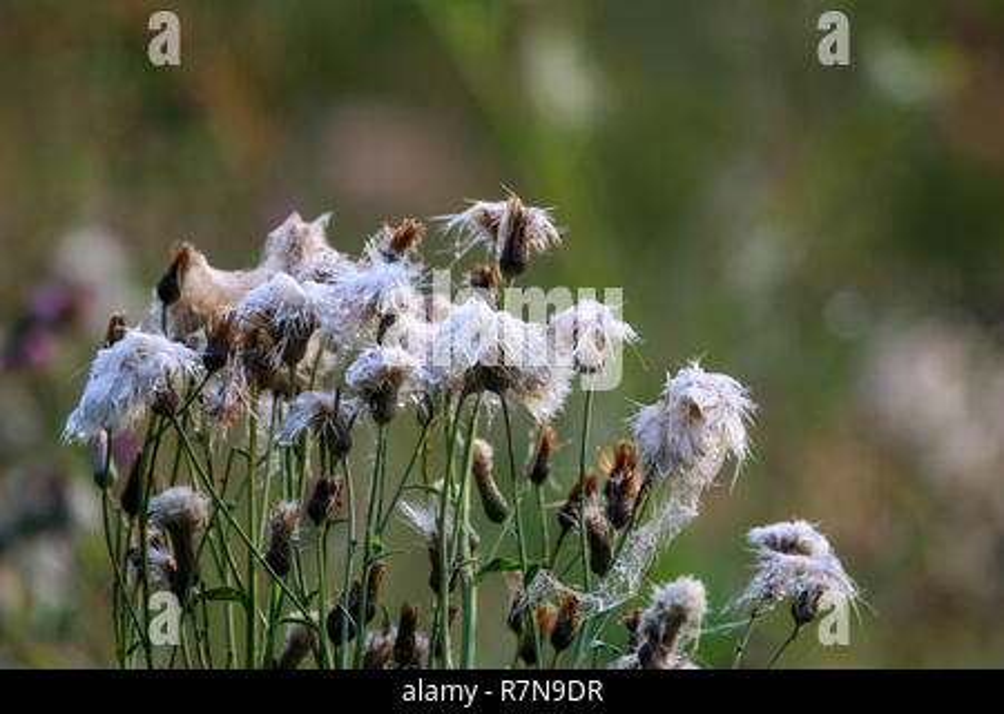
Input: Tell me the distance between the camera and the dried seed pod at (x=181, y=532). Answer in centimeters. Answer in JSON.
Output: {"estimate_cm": 46.2}
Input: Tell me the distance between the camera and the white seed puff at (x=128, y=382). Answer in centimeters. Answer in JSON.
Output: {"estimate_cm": 43.9}
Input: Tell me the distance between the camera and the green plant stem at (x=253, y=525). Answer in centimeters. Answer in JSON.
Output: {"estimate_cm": 45.7}
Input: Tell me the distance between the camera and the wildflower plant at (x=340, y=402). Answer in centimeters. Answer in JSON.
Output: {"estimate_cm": 45.1}
